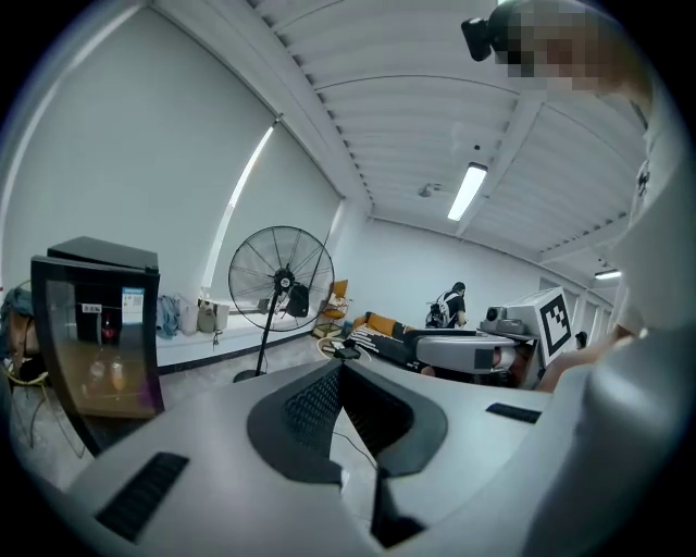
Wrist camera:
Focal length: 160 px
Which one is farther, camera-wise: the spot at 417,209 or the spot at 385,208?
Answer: The spot at 385,208.
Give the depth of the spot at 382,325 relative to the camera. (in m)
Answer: 3.06 m.
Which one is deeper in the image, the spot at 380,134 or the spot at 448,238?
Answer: The spot at 448,238.
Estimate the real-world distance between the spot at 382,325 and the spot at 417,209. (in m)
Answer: 2.39 m.
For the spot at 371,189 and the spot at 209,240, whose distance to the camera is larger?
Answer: The spot at 371,189.
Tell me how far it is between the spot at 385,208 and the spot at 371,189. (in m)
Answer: 0.70 m.
